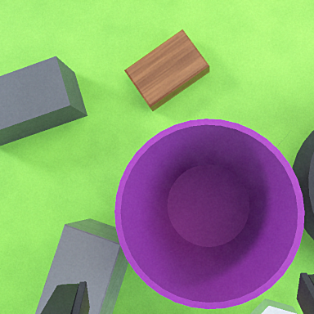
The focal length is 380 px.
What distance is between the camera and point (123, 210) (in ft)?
0.619

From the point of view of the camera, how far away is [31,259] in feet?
0.918

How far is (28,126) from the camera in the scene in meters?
0.265

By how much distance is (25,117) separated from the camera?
9.93 inches

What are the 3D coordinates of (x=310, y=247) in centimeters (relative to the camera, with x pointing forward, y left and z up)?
(25.4, -10.4, -6.1)

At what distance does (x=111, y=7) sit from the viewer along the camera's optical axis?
289 mm

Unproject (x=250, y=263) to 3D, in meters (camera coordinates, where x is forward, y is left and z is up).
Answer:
(0.202, -0.050, -0.057)

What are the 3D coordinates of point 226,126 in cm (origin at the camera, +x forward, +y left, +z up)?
(18.1, -3.4, 1.5)

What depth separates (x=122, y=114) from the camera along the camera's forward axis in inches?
11.03

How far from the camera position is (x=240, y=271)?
0.661ft

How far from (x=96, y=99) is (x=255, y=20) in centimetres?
12.9

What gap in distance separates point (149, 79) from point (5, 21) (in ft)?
0.425

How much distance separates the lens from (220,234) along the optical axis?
10.18 inches

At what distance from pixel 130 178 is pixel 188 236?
92 mm

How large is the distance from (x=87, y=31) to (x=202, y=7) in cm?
8.8

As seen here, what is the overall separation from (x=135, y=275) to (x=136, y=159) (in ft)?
0.382

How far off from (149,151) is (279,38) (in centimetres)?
14.6

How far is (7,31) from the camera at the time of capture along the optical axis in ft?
0.980
